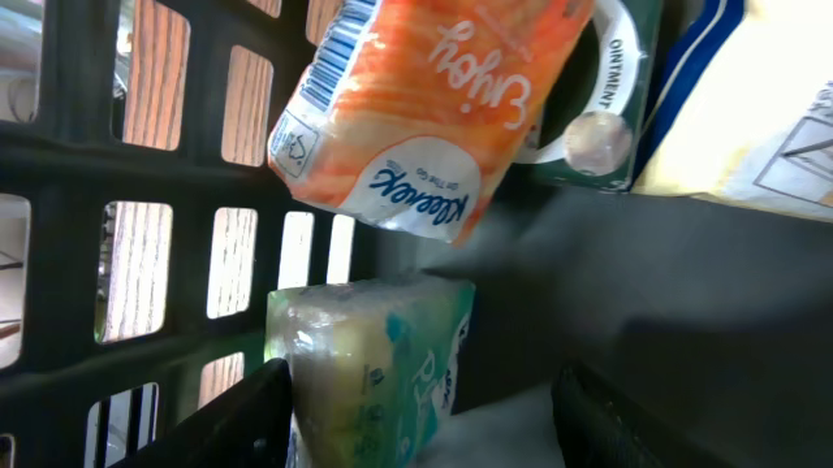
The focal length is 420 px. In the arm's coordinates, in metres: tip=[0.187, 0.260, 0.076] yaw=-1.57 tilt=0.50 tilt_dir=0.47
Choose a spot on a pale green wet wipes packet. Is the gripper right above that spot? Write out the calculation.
Pale green wet wipes packet: pixel (368, 336)
Spot straight below the gripper: (428, 367)
Gap right in the picture ~ -0.009 m
Gap up in the picture ~ 0.012 m
Picture right, in the arm's axes = (cos(yaw), sin(yaw)) = (cos(-1.57), sin(-1.57)) = (0.001, -1.000)
Picture up, in the arm's axes = (-sin(yaw), cos(yaw)) = (1.000, 0.001)
Move = gap right * picture right + gap up * picture up = -0.009 * (0.001, -1.000) + 0.012 * (1.000, 0.001) = (0.012, 0.009) m
New position = tip + move = (0.187, 0.260) + (0.012, 0.009) = (0.199, 0.269) m
Distance to move = sqrt(0.012**2 + 0.009**2) = 0.015 m
Lined up (within 0.02 m)? 0.015 < 0.02, so yes
